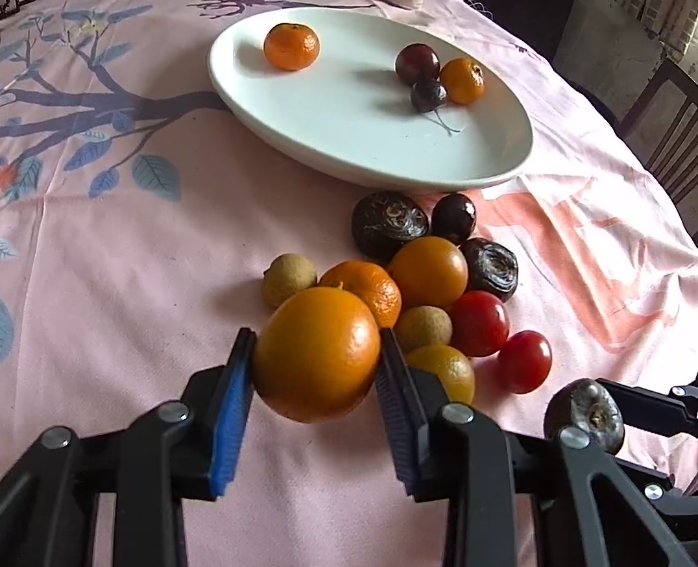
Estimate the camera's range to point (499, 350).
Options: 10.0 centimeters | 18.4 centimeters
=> 18.4 centimeters
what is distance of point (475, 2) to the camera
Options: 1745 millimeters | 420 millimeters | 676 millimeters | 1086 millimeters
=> 1086 millimeters
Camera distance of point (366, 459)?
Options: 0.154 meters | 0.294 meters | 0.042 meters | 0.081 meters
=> 0.154 meters
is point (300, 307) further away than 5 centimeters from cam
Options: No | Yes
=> Yes
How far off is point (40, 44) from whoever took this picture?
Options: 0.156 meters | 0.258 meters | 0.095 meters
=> 0.258 meters
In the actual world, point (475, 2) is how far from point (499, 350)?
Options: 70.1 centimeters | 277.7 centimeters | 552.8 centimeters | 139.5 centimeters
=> 139.5 centimeters
